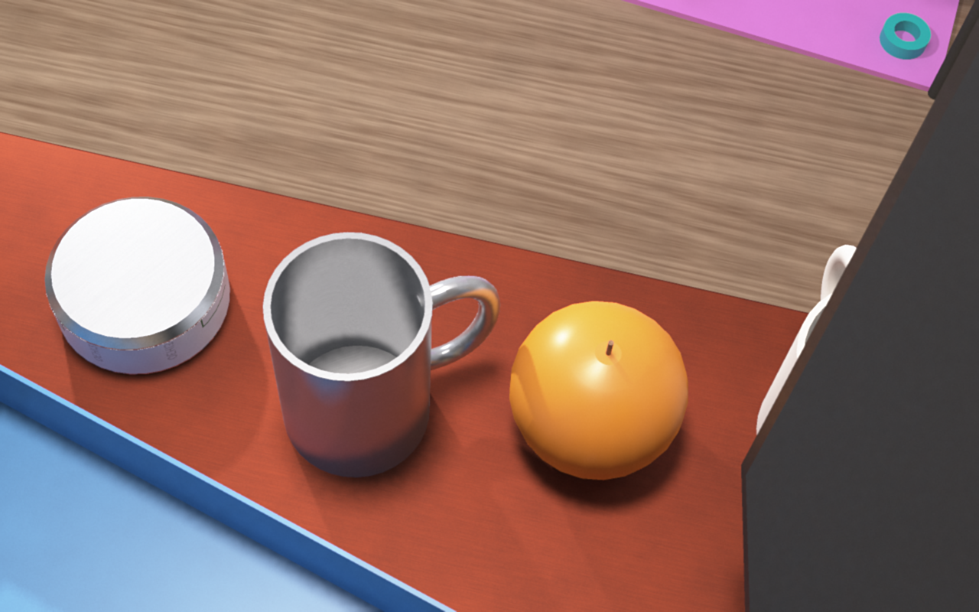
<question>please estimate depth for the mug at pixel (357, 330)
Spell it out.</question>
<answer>Six hundred ninety-four millimetres.</answer>
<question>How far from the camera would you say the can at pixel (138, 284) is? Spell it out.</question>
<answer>Six hundred eighty-four millimetres.</answer>
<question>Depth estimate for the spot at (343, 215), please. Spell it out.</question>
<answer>Seven hundred forty-nine millimetres.</answer>
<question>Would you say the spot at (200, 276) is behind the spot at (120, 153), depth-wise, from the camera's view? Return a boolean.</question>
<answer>False</answer>
